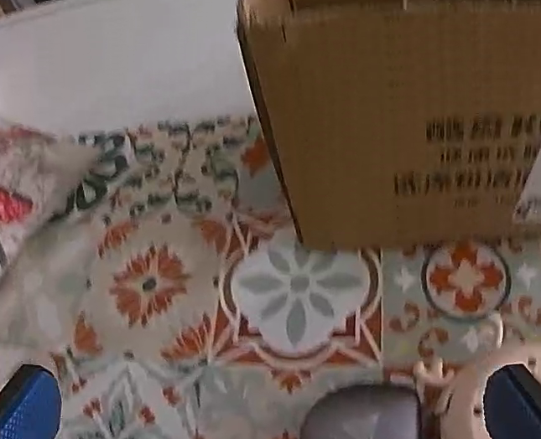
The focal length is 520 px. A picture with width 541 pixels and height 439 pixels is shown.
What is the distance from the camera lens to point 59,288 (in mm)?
327

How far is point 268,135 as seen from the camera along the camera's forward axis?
8.95 inches

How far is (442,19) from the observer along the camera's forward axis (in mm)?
166

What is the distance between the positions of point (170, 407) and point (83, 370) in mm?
62

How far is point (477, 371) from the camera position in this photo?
203mm

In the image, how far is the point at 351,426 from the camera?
0.687 ft

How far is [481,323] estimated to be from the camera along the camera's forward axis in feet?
0.824

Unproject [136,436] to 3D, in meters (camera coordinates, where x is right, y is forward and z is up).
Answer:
(-0.073, 0.255, -0.117)

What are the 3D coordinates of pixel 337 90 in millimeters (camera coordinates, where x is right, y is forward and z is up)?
(27, 199, 51)

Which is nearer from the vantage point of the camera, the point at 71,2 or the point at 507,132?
the point at 507,132

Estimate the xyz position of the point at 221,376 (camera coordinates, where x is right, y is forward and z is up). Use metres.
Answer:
(-0.026, 0.267, -0.084)

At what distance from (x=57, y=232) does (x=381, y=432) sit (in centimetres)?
26.8

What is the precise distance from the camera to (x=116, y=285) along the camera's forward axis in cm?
31.8

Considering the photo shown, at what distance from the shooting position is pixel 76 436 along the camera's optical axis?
0.851ft

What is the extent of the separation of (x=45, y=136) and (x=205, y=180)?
0.135 metres

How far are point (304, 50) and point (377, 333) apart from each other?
5.97 inches

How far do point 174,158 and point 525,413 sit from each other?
326 millimetres

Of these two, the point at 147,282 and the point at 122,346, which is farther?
the point at 147,282

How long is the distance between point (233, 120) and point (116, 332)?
18.2 cm

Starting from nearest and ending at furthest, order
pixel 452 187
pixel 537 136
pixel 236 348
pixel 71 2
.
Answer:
pixel 537 136, pixel 452 187, pixel 236 348, pixel 71 2

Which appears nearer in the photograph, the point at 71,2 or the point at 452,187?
the point at 452,187

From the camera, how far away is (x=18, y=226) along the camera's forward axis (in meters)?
0.329

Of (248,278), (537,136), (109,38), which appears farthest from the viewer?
(109,38)
